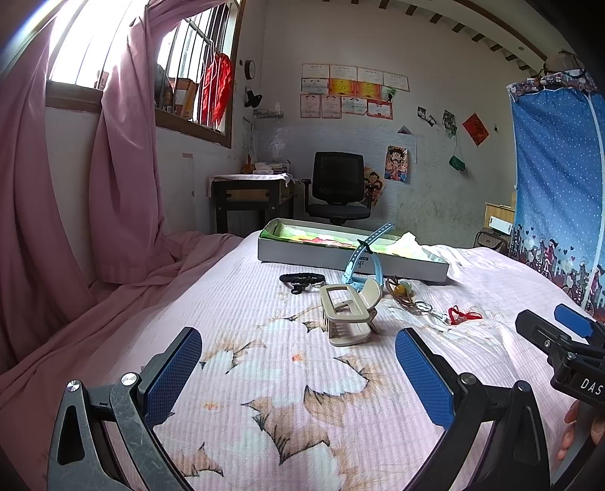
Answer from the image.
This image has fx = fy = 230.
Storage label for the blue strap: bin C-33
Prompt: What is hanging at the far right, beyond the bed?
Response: A blue patterned curtain

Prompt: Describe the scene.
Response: A bed with a pale pink striped, floral cover holds a shallow grey box and several small items. Black gripper jaws with blue pads reach in from the bottom, and another gripper is held at the right. Behind the bed are an office chair, a desk and a wall with papers stuck to it.

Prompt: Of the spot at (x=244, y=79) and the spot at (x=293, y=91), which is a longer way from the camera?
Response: The spot at (x=293, y=91).

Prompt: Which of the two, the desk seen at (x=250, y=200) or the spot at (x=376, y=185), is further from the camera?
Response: The spot at (x=376, y=185).

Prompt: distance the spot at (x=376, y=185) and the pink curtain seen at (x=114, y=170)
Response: 2.25 meters.

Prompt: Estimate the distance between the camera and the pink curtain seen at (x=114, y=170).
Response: 0.41 meters.

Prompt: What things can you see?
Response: Bed, grey box, blue strap, beige object, cords, office chair, desk, curtains, window, wall papers, grippers

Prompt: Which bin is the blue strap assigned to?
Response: The blue strap is assigned to bin C-33.

